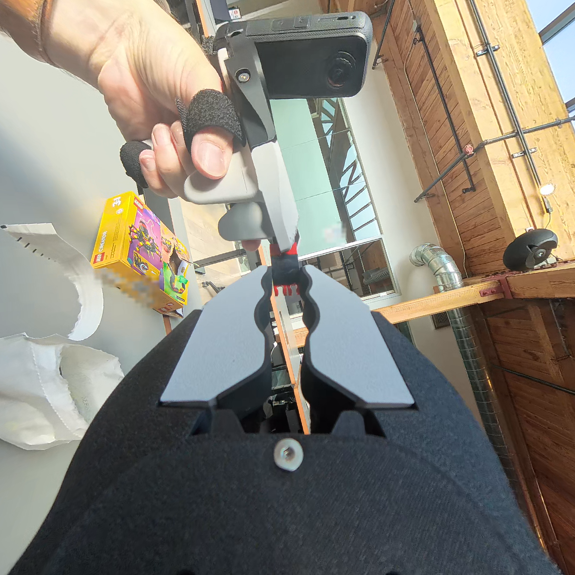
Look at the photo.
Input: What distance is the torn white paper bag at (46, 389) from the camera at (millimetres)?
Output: Somewhere near 167 mm.
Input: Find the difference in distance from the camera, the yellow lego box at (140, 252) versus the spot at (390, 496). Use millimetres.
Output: Just about 313 mm.
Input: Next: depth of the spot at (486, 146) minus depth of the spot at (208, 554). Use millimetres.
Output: By about 2489 mm.
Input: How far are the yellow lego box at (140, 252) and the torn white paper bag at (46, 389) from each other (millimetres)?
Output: Somewhere around 231 mm.
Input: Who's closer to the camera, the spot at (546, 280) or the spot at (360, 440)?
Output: The spot at (360, 440), I think.
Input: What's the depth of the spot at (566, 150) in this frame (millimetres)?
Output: About 2461 mm from the camera.
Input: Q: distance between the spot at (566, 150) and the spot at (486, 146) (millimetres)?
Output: Best guess: 774 mm.
